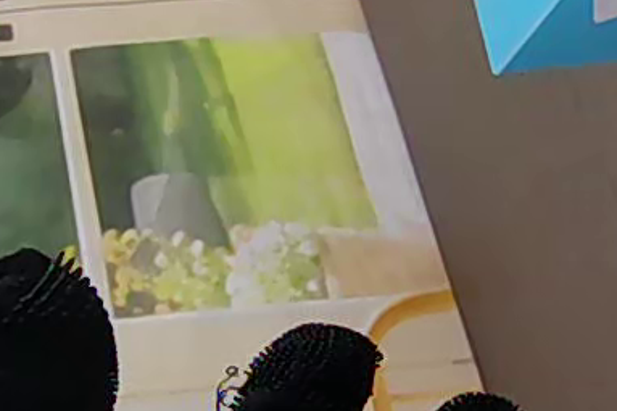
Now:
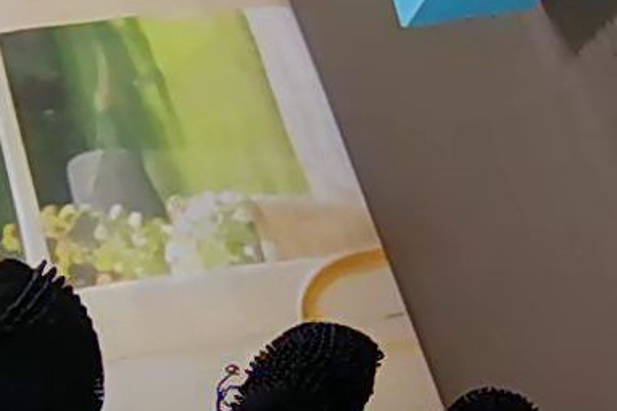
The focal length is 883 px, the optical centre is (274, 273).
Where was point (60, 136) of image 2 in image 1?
[126, 157]
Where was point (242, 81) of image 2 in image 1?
[314, 108]
